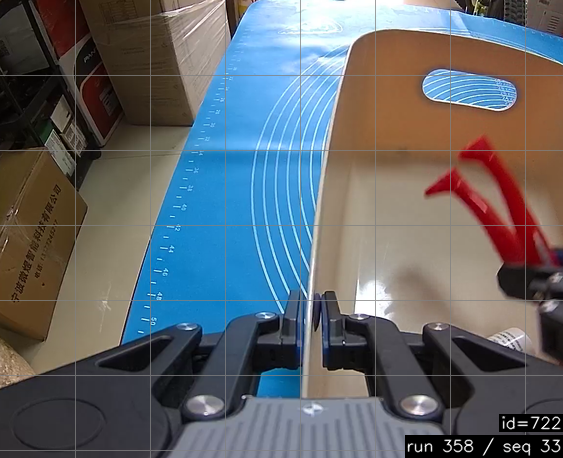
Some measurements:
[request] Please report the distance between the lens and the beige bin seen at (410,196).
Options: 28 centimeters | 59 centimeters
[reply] 28 centimeters
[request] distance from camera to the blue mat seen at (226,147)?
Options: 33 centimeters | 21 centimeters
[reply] 33 centimeters
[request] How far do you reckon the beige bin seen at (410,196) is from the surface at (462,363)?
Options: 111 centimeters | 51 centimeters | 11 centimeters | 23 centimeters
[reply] 23 centimeters
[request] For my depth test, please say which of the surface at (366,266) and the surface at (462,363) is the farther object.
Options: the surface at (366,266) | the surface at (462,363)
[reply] the surface at (366,266)
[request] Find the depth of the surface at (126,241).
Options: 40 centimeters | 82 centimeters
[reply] 82 centimeters
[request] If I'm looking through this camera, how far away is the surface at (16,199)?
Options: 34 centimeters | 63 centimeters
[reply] 63 centimeters
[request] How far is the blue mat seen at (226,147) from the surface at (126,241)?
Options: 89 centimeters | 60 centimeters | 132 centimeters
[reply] 60 centimeters
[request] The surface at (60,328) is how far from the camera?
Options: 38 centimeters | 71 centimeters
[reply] 71 centimeters
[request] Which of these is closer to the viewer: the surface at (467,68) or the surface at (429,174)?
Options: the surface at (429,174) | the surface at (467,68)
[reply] the surface at (467,68)
